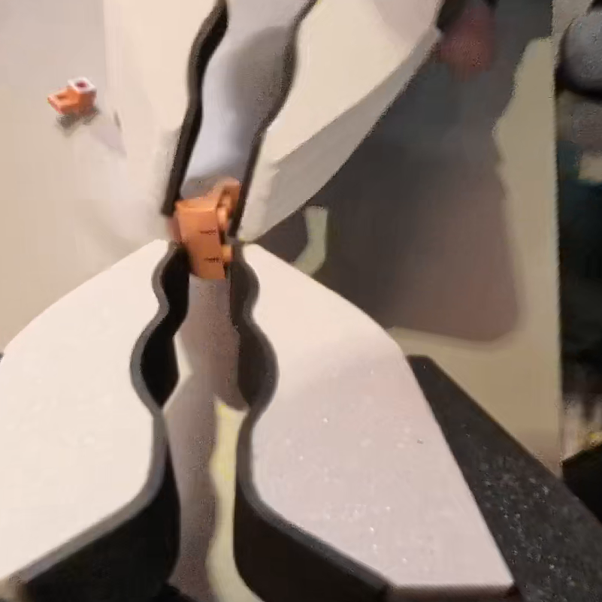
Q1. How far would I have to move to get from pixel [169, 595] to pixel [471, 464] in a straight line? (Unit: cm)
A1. Around 9.9 cm.

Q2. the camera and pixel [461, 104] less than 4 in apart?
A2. No.

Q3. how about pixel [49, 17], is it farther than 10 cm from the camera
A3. Yes.

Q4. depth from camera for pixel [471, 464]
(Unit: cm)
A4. Around 8.1 cm.

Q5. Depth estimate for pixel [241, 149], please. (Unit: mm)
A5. Around 214 mm.

